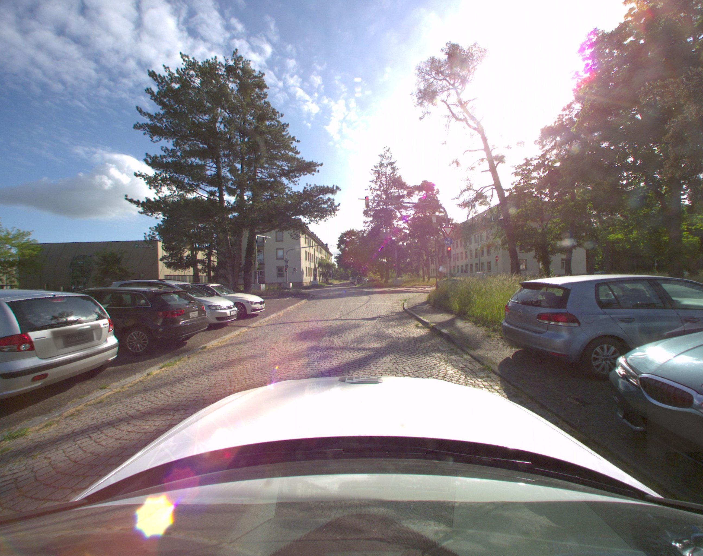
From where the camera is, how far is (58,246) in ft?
171

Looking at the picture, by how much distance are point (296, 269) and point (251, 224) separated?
22.6m

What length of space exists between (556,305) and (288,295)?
2179cm

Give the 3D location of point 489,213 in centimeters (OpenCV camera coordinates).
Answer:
(1066, -494, 2103)

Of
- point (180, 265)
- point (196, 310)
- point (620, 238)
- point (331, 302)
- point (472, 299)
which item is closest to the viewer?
point (196, 310)

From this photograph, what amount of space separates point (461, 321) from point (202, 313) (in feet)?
24.3

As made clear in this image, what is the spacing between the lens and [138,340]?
18.5 ft

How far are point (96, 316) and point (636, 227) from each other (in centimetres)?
2535

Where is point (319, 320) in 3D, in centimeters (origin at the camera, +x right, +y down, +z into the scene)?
(-139, 163, 981)

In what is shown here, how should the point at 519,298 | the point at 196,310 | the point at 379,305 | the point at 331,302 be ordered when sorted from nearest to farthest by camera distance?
the point at 519,298
the point at 196,310
the point at 379,305
the point at 331,302

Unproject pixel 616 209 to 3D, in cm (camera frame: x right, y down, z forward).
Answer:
(1685, -429, 1708)

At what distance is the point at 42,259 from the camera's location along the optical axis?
103ft

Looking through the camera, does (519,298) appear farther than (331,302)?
No

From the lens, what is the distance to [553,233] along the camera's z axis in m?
26.3

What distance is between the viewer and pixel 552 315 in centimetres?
410

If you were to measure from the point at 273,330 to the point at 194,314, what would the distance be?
2.35 metres

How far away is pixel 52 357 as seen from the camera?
344cm

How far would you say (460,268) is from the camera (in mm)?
73945

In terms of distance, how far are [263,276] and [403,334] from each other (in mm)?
49177

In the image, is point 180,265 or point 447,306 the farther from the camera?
point 180,265

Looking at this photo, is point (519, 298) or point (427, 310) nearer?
point (519, 298)

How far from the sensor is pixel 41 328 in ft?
11.3

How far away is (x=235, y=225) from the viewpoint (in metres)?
19.2
